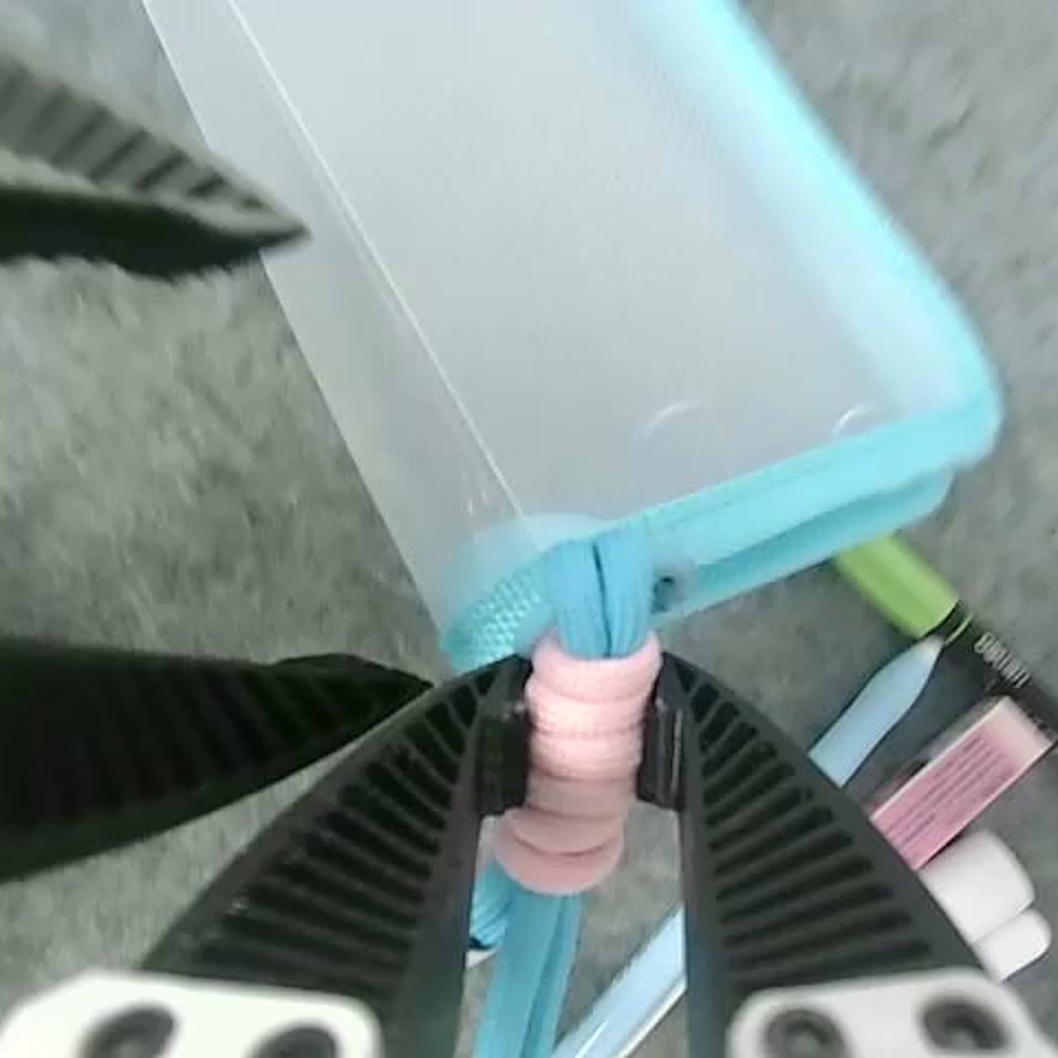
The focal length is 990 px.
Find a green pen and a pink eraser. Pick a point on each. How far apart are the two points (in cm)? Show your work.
Green pen: pixel (884, 567), depth: about 24.6 cm
Pink eraser: pixel (940, 803), depth: about 24.2 cm
Difference across the image: about 5.8 cm
Depth difference = 24.6 - 24.2 = 0.4 cm
Distance = sqrt(difference across the image^2 + depth difference^2) = sqrt(5.8^2 + 0.4^2) = 5.8 cm
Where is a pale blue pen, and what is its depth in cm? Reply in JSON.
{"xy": [640, 997], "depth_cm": 24.0}
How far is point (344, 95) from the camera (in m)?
0.240
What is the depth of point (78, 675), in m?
0.091
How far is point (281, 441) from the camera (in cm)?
25.3
